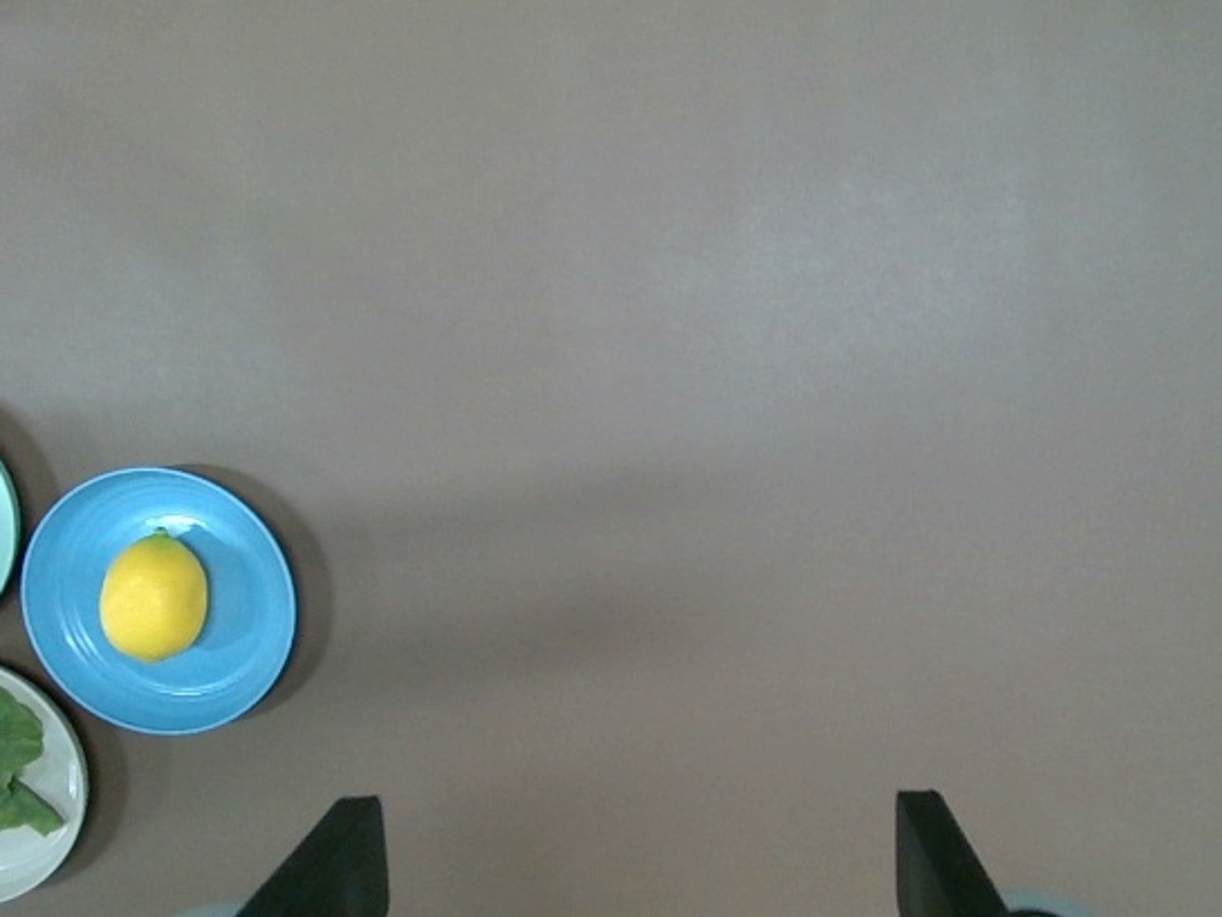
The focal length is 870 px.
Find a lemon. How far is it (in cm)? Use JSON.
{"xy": [151, 597], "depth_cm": 57.9}
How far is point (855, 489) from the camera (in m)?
0.616
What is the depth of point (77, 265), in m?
0.610
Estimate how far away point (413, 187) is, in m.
0.597
